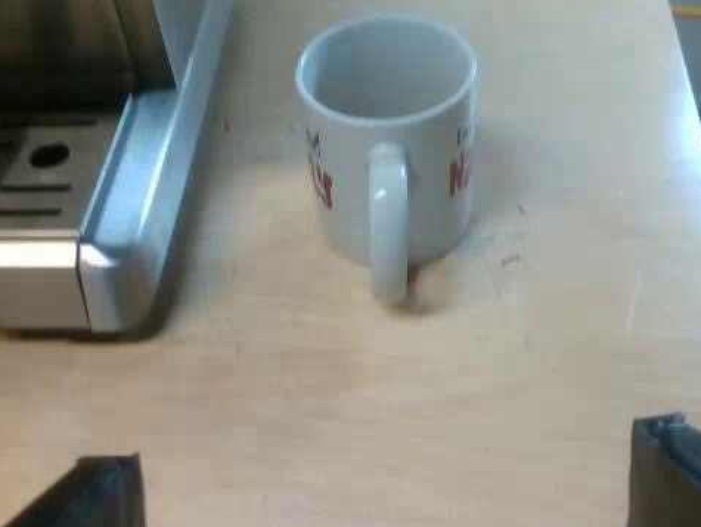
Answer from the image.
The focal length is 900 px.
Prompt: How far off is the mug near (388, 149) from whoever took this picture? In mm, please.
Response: 384

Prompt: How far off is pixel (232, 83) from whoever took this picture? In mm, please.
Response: 563

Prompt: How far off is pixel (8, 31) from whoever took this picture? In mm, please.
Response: 465

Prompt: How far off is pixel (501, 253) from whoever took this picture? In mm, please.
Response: 451

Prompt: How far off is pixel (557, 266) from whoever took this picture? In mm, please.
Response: 442

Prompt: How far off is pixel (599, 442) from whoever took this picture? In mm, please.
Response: 374

